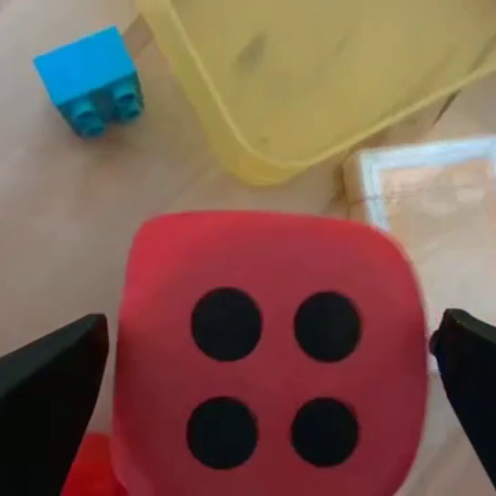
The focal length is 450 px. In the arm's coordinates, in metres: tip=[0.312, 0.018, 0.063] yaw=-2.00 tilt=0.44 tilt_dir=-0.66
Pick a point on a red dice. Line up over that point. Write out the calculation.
Red dice: pixel (273, 376)
Going straight down, the gripper lands at: (270, 330)
Offset right in the picture ≈ -0.003 m
Offset up in the picture ≈ -0.008 m
Picture right, in the arm's axes = (cos(yaw), sin(yaw)) = (cos(-2.00), sin(-2.00)) = (-0.416, -0.909)
Picture up, in the arm's axes = (-sin(yaw), cos(yaw)) = (0.909, -0.416)
Move = offset right × picture right + offset up × picture up = -0.003 × (-0.416, -0.909) + (-0.008) × (0.909, -0.416) = (-0.006, 0.006) m
Goal = tip + move = (0.312, 0.018) + (-0.006, 0.006) = (0.306, 0.024) m
Length of the move = √((-0.006)² + 0.006²) = 0.008 m
Lined up to begin with (within 0.02 m)? 0.008 < 0.02, so yes
